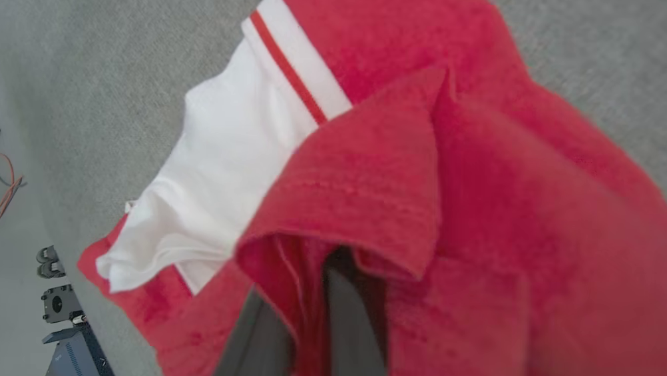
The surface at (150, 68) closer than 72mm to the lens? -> no
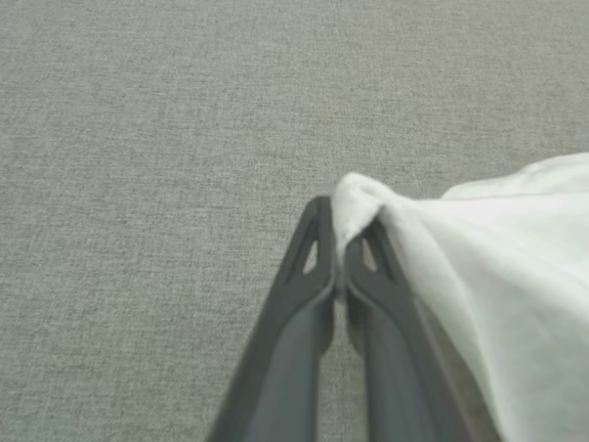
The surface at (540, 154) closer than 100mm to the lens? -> no
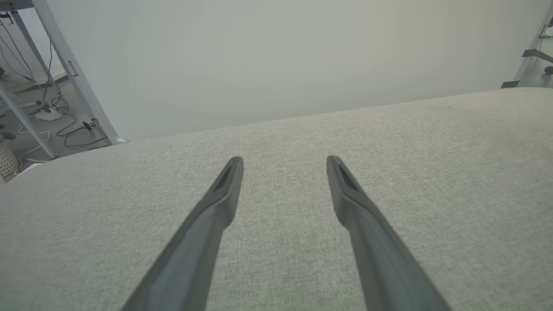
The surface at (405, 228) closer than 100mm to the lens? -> no
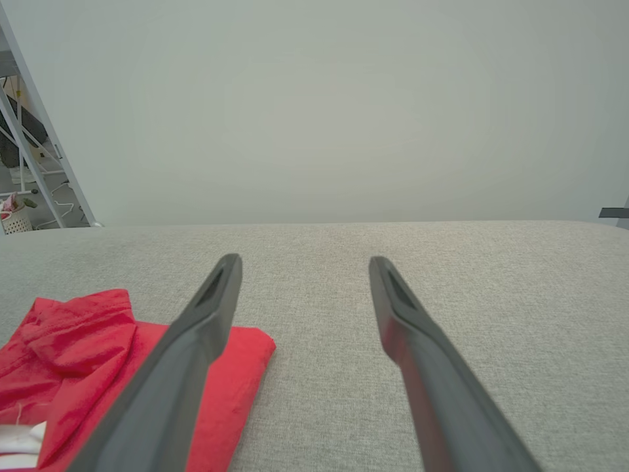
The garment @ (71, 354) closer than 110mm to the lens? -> no
